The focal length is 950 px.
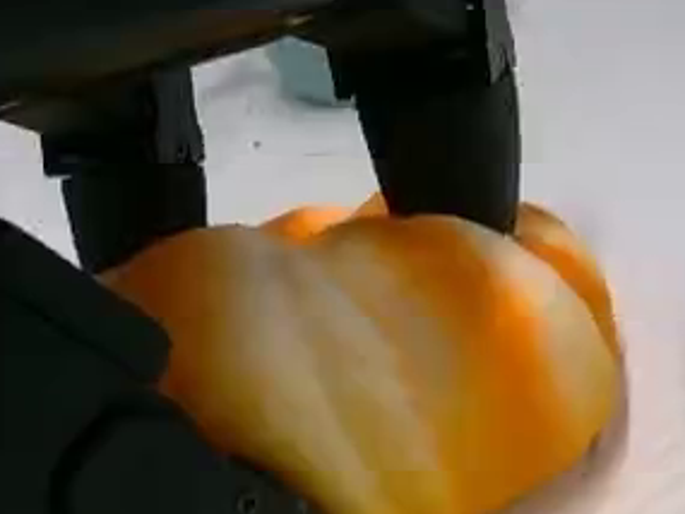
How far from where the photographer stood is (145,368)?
0.10 m

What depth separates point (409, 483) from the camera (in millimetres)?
123

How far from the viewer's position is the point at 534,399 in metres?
0.13

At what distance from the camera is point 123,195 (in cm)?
14.4

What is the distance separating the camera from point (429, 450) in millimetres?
125

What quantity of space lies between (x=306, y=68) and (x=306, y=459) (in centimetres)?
19.5

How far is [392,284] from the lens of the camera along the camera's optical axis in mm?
129

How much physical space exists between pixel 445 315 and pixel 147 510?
0.05m

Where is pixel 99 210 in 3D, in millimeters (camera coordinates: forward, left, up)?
(144, 37, 7)

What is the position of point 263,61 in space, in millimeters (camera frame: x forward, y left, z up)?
(341, 28, 71)

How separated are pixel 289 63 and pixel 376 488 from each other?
0.645 feet

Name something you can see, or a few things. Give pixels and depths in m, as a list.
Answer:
- bread (373, 385): 0.122 m

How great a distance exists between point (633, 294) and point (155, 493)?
0.375 feet

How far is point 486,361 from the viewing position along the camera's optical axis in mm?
130

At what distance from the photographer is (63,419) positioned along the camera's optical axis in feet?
0.29
